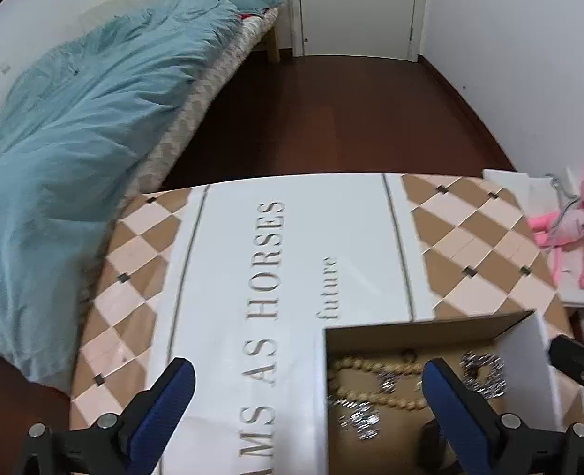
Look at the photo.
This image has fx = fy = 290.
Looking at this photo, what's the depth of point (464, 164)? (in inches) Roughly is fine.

Roughly 41 in.

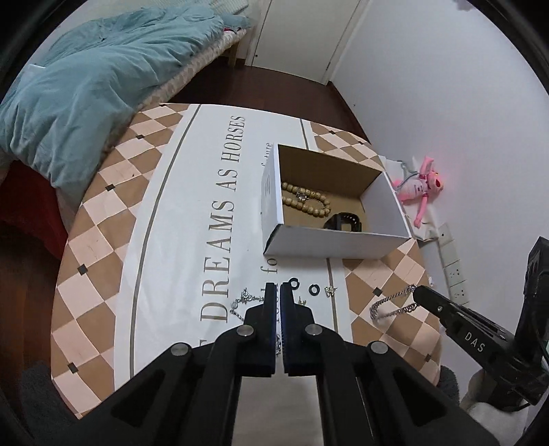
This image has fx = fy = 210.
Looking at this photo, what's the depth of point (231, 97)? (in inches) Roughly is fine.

Roughly 48 in.

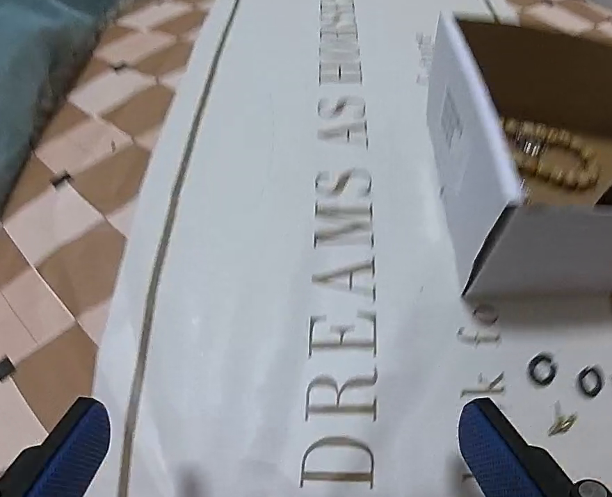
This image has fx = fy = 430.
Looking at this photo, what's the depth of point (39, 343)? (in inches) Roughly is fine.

Roughly 7 in.

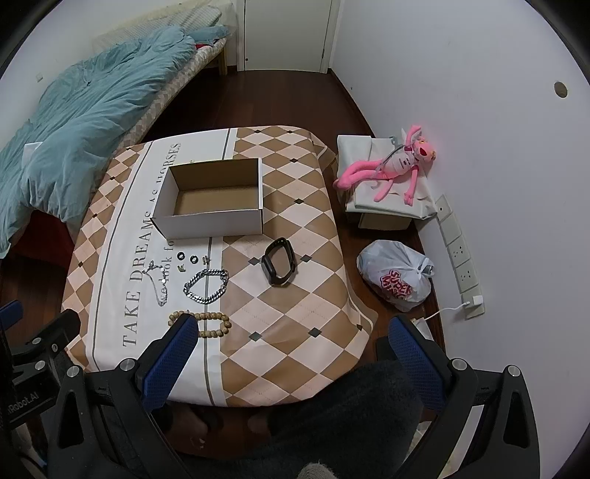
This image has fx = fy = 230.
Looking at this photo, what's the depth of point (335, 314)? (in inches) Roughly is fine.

Roughly 13 in.

